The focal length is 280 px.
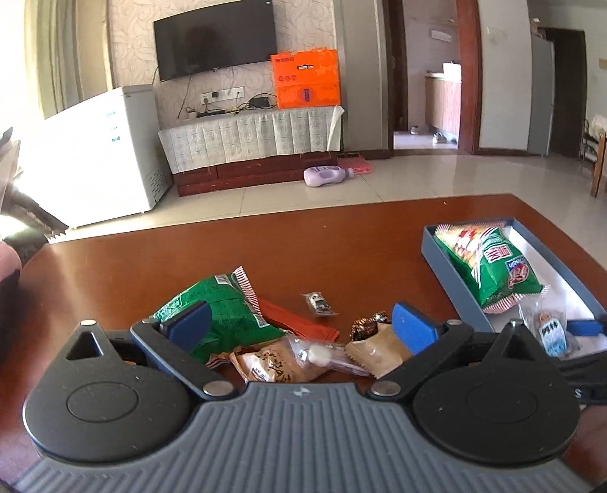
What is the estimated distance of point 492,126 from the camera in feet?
7.381

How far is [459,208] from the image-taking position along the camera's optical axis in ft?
1.585

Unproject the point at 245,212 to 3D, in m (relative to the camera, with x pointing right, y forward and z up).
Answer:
(-0.334, 1.620, 0.133)

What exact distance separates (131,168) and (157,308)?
1621 mm

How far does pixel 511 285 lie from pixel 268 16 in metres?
2.223

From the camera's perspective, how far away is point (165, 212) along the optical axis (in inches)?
68.03

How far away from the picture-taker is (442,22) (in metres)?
2.634

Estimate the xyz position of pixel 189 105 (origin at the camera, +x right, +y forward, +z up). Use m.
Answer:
(-0.919, 1.967, 1.045)

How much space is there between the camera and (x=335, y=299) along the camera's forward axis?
0.324 metres

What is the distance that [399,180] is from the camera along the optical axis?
187.2 centimetres

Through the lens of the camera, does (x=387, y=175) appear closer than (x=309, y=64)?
No

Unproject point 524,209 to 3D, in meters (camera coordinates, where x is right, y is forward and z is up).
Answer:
(0.469, 0.457, 0.054)

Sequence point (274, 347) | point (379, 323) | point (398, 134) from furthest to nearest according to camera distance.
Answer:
point (398, 134)
point (379, 323)
point (274, 347)

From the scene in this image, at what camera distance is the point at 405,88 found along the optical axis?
315.8cm

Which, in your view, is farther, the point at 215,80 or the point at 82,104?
the point at 215,80

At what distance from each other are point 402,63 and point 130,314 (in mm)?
3844

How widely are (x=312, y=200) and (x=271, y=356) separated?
4.874ft

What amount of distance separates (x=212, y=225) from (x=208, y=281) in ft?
0.892

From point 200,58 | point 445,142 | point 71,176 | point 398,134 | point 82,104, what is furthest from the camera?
point 398,134

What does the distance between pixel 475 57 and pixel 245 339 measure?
294.6cm

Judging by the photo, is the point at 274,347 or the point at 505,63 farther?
the point at 505,63

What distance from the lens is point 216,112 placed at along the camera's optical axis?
202.5 cm

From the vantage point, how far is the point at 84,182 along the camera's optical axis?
1.506 meters
